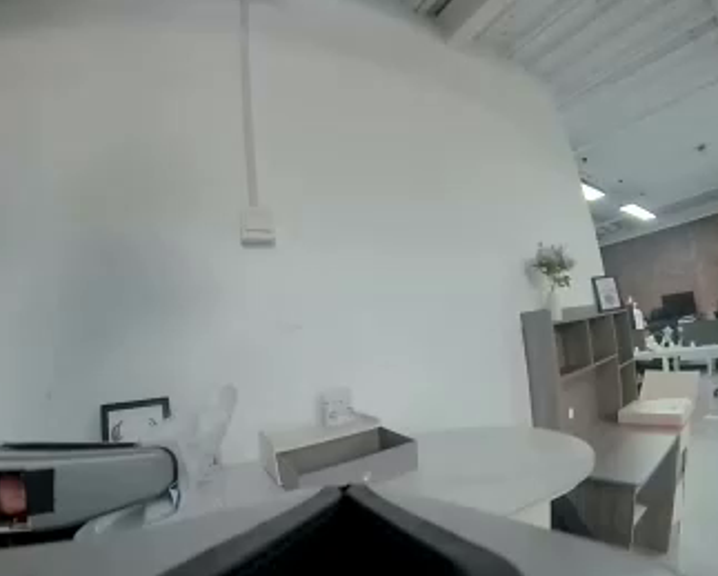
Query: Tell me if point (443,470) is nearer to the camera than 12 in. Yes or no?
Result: no
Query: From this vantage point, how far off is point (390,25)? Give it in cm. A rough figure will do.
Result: 124 cm
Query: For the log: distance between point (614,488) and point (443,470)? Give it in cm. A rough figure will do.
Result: 80 cm
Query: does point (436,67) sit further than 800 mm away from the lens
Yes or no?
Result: yes
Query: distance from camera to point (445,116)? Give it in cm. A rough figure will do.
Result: 126 cm
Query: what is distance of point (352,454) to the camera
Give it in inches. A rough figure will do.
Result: 26 in
